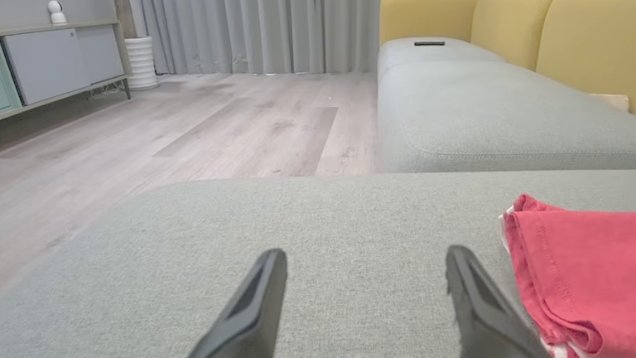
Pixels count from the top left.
> Give me the difference in range between point (238, 166) and point (41, 218), the first being farther. Answer in feet.
Point (238, 166) is 1.1 ft farther back.
> Which object, point (234, 11) or point (570, 353), has more distance to the camera?
Farther: point (234, 11)
> camera to point (292, 3) distance pls
Answer in feet.
About 12.2 ft.
